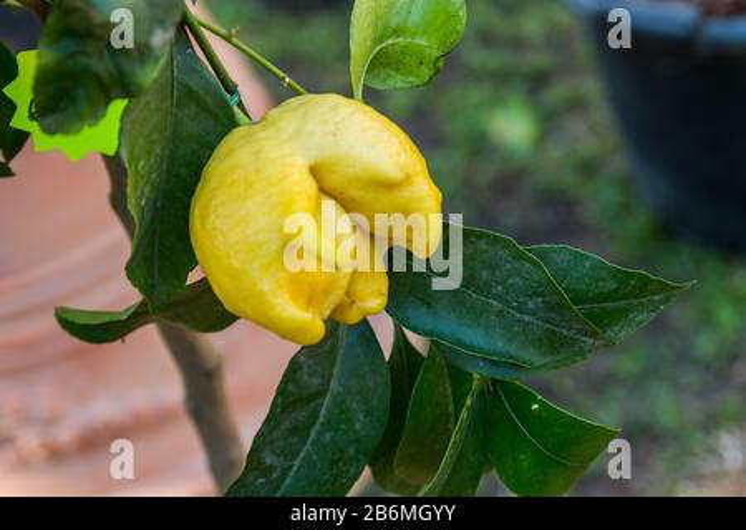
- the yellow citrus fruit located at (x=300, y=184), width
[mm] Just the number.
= 83
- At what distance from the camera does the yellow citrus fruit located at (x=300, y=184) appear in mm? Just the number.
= 588
